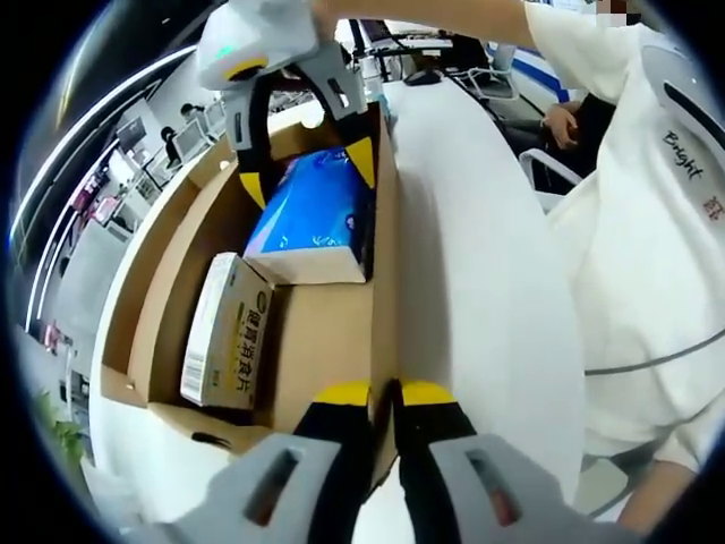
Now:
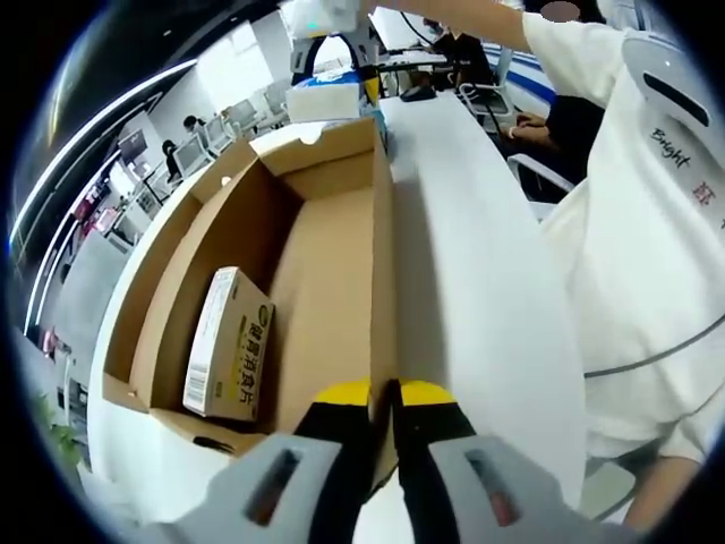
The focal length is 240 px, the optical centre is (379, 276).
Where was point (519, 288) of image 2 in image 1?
[522, 281]
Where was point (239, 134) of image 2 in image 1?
hidden
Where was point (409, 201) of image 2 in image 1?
[412, 188]
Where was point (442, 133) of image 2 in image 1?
[448, 120]
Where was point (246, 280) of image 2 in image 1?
[244, 266]
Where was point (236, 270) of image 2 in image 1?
[234, 256]
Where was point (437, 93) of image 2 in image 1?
[442, 78]
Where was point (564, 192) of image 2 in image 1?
[571, 184]
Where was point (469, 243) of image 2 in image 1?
[473, 233]
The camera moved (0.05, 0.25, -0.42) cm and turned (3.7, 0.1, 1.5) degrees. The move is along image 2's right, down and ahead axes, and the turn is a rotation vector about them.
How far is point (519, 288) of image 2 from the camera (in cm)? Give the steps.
Match in image 1: (522, 281)
Lens distortion: too large to triangulate
Depth by eye ≈ 17.7 cm
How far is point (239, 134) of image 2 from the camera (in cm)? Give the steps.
Match in image 1: hidden, so can't triangulate
Depth by eye ≈ 281.9 cm
